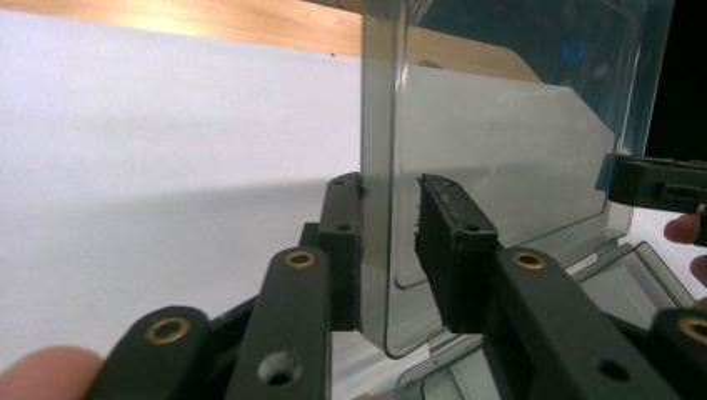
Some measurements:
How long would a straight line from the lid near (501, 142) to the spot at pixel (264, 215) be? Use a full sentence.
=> From the lid near (501, 142) to the spot at pixel (264, 215) it is 4.4 inches.
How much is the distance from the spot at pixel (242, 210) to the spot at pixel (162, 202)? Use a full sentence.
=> The spot at pixel (242, 210) and the spot at pixel (162, 202) are 1.2 inches apart.
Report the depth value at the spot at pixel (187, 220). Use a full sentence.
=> From the viewpoint of this photo, the spot at pixel (187, 220) is 5.3 inches away.
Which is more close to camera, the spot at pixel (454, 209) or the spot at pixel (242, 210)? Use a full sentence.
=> Of the spot at pixel (454, 209) and the spot at pixel (242, 210), the camera is closer to the spot at pixel (454, 209).
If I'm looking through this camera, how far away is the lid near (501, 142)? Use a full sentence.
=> The picture puts the lid near (501, 142) at a depth of 6.6 inches.
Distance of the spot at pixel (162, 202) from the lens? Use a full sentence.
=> The estimated depth of the spot at pixel (162, 202) from the camera is 5.3 inches.
